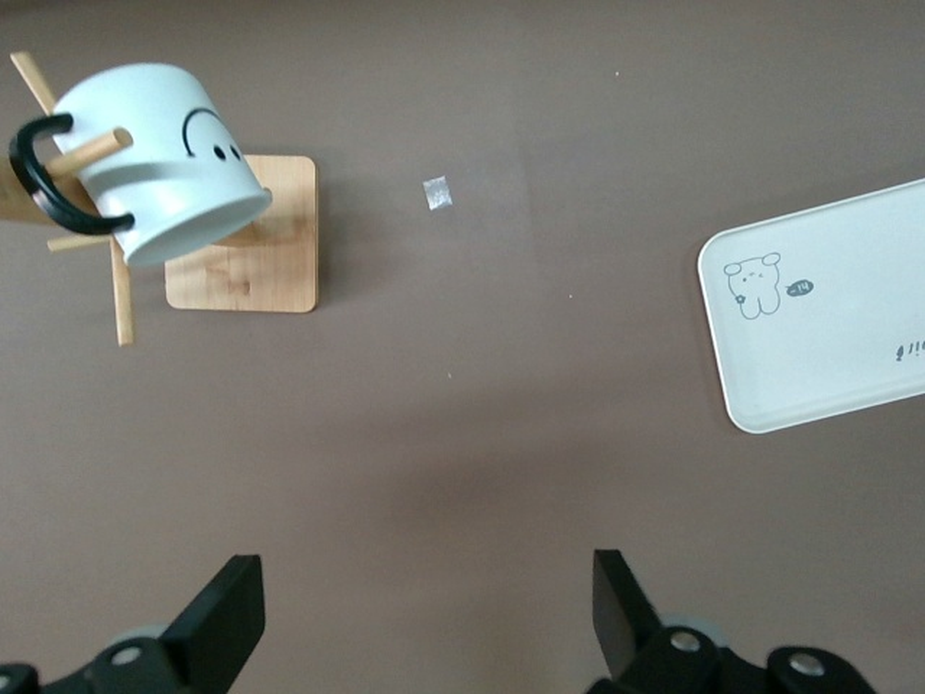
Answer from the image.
What is the remaining forward travel for the fingers to reach the white cup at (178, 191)? [centimetres]

16.7 cm

how much do we shift the wrist sideways to center the fingers on the white cup
[centimetres]

left: 15.5 cm

